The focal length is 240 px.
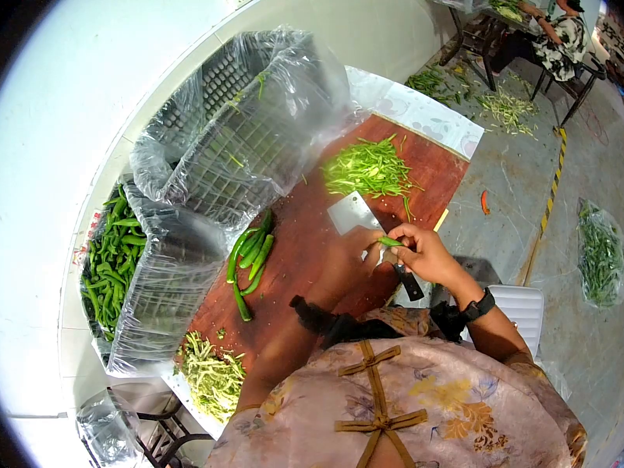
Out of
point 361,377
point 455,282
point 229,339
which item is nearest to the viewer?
point 361,377

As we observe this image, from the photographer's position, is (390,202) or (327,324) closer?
(327,324)

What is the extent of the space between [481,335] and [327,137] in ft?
1.864

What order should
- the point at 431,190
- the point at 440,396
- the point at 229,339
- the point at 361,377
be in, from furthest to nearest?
the point at 229,339 > the point at 431,190 > the point at 361,377 > the point at 440,396

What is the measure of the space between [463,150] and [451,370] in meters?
0.551

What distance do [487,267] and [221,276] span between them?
1.226 m

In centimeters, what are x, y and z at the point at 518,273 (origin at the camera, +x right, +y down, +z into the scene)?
(112.2, 19.9, 93.4)

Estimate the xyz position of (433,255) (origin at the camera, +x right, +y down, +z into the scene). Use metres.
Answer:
(0.171, 0.029, 0.307)

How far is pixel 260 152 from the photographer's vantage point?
1.772 feet

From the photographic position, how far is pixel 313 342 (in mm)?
342

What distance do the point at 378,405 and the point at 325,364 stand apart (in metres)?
0.114

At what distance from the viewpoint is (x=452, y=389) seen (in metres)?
0.169

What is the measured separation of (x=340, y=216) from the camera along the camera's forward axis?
0.557 meters

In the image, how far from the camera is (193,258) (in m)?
0.531

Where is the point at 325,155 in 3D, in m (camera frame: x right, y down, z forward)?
(0.033, -0.207, 0.609)

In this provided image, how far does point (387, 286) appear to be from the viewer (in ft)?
1.612

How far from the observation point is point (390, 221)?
1.730ft

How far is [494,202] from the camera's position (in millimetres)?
1071

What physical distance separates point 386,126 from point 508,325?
550 millimetres

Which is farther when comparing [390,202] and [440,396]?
[390,202]

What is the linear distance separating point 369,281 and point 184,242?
423 mm

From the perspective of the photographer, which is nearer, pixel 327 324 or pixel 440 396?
pixel 440 396

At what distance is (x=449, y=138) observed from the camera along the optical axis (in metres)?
0.530
